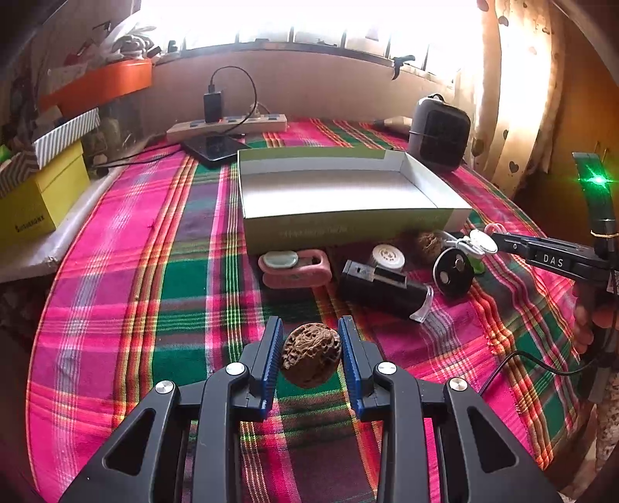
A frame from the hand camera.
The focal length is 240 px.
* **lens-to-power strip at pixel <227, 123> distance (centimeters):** 40.0
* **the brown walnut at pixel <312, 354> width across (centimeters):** 2.7
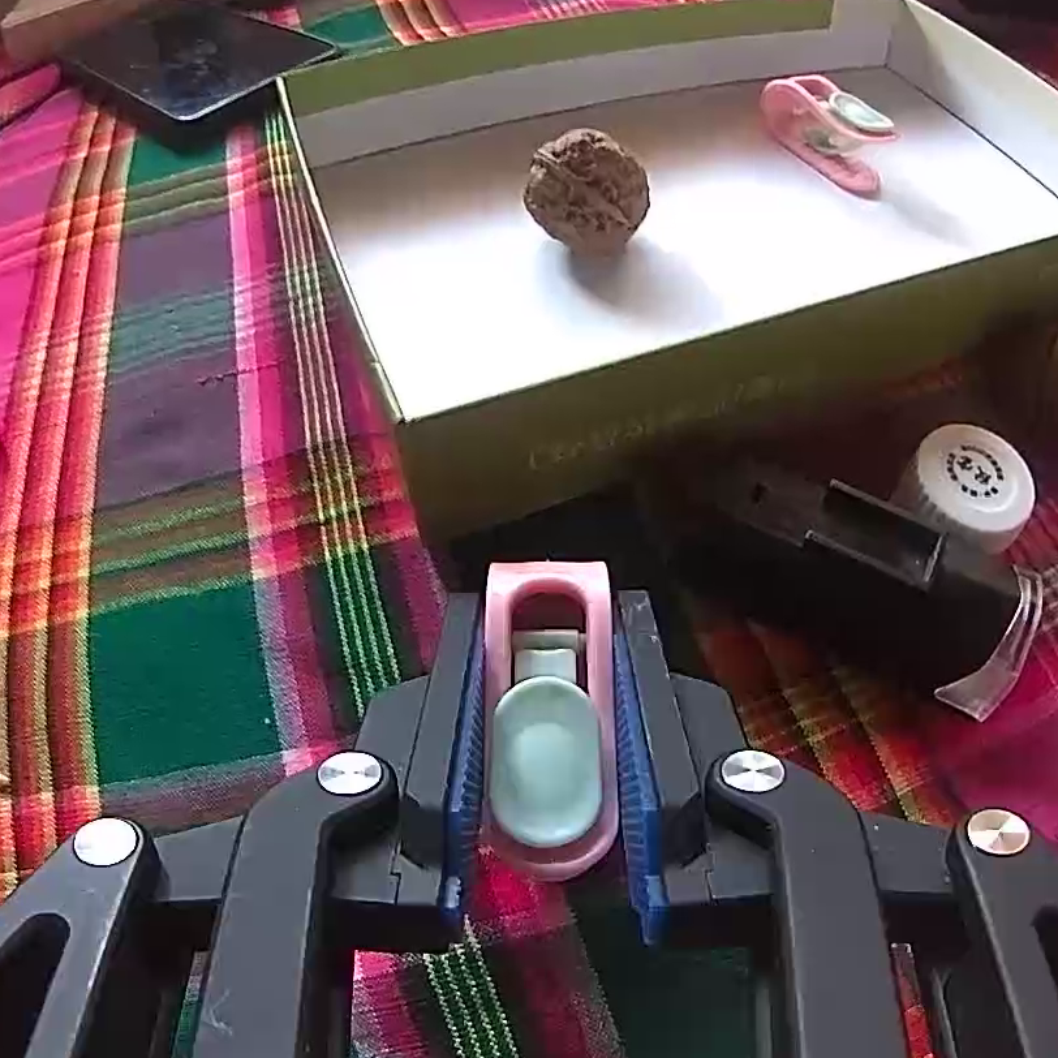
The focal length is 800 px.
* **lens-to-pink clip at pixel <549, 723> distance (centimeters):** 10.0
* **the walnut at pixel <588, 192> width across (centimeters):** 3.2
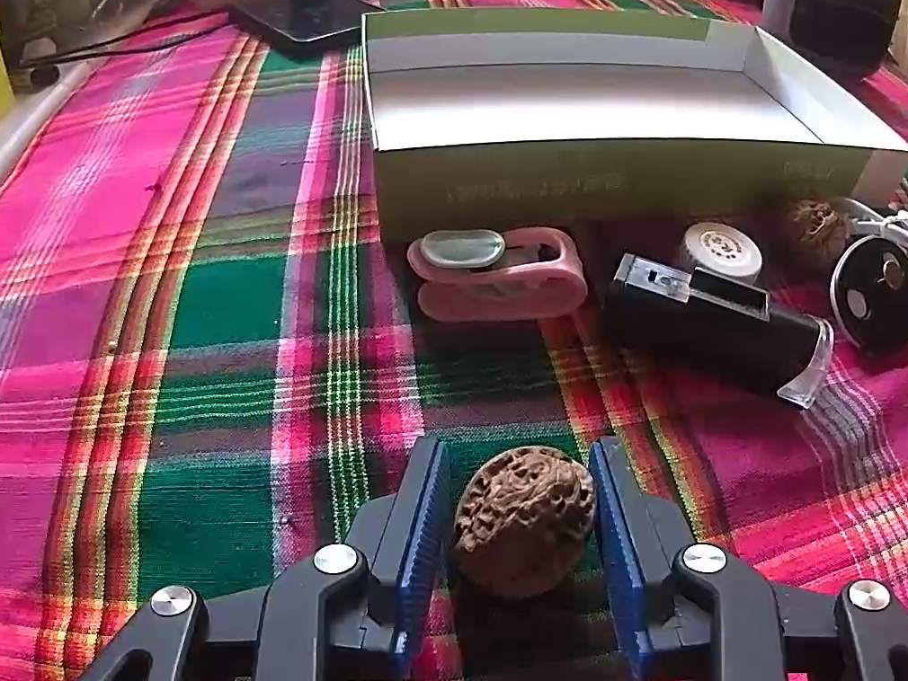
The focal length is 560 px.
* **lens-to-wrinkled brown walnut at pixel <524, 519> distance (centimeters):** 9.7
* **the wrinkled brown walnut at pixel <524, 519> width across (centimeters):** 2.7
